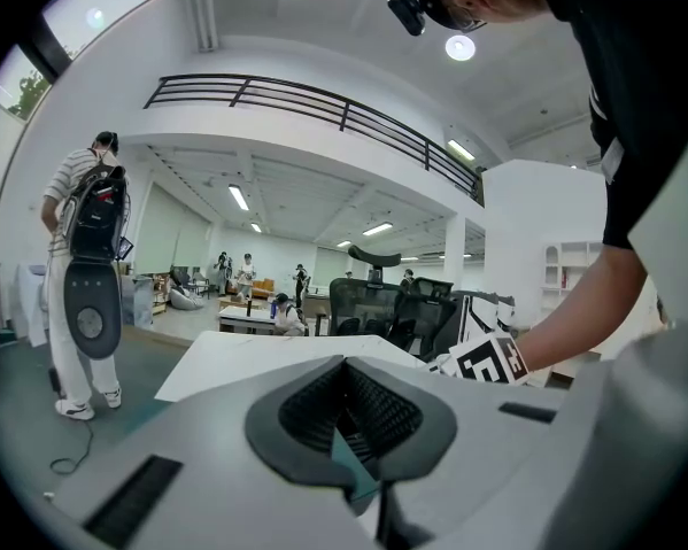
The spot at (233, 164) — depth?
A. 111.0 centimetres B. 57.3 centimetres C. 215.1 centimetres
C
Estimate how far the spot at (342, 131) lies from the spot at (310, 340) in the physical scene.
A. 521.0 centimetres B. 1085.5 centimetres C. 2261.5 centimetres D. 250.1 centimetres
D
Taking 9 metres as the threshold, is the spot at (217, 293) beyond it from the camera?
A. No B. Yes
A
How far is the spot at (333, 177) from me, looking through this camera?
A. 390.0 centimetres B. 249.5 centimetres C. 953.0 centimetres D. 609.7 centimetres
B
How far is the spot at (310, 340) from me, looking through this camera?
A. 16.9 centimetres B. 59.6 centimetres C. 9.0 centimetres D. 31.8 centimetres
B
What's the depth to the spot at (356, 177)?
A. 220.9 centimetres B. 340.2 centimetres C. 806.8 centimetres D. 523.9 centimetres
A
